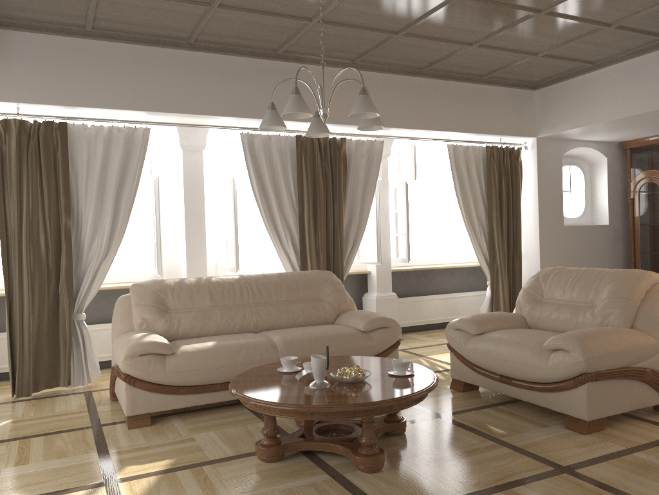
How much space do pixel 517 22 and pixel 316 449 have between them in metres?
3.71

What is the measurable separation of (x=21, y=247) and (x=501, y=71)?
4.89 meters

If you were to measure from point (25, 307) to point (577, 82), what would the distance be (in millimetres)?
5848

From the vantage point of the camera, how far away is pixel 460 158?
651 cm

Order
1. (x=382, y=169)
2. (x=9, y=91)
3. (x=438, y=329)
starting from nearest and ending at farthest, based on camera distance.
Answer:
(x=9, y=91) < (x=382, y=169) < (x=438, y=329)

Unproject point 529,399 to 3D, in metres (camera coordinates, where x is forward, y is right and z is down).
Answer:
(3.65, 1.28, 0.97)

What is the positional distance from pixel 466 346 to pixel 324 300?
1.30 meters

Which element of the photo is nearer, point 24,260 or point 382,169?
point 24,260

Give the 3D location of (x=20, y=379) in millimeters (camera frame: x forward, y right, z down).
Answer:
(4479, -2422, 1033)

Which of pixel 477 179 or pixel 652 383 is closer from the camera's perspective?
pixel 652 383

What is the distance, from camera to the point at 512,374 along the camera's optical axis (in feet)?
12.2

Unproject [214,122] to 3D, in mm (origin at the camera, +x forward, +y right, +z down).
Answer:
(5367, -1080, -1171)

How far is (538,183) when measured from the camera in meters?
6.79

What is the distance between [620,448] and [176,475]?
233 centimetres

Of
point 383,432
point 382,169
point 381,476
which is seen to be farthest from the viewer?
point 382,169

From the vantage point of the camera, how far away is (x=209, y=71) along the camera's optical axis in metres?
5.07

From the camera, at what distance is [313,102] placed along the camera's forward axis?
18.1 ft

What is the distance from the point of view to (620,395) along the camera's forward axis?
3.37 meters

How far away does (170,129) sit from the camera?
5.61 metres

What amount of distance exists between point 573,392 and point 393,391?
1.21m

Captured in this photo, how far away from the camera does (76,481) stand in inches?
112

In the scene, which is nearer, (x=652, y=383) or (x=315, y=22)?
(x=652, y=383)

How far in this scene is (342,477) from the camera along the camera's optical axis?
2.80m
